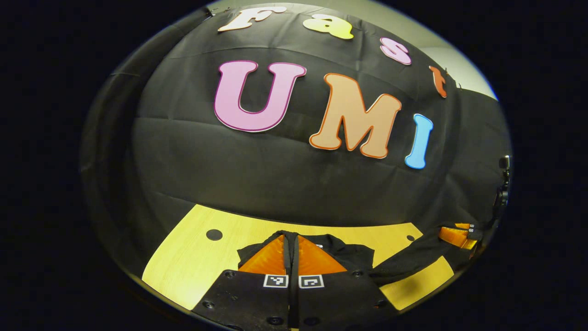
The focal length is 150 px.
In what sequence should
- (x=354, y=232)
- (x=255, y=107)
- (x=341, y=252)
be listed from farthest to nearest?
(x=354, y=232), (x=255, y=107), (x=341, y=252)

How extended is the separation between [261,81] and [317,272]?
56.5 cm

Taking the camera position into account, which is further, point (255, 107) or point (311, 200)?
point (311, 200)

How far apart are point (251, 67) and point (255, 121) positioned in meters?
0.253

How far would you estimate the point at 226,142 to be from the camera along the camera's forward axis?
45.0cm

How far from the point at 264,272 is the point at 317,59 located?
0.646 metres

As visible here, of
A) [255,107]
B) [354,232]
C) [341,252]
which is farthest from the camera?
[354,232]

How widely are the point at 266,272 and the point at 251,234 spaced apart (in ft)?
1.310

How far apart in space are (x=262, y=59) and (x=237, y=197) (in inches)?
24.11

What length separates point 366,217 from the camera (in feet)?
1.997

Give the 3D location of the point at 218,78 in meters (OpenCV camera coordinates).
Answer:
(-0.286, -0.383, 0.398)

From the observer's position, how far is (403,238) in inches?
18.61

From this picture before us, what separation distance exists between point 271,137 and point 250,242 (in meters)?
0.390

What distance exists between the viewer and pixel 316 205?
1.872ft

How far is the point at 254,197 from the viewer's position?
1.722 ft

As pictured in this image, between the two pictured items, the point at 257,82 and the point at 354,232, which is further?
the point at 354,232

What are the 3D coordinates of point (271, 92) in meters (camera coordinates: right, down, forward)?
(-0.077, -0.288, 0.429)

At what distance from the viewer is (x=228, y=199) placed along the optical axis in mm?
512

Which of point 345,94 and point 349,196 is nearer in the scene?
point 345,94

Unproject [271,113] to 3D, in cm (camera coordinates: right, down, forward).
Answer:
(-7.3, -20.1, 44.6)

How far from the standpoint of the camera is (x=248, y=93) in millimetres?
429

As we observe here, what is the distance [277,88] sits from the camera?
0.424 m

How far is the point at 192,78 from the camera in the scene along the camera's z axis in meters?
0.380
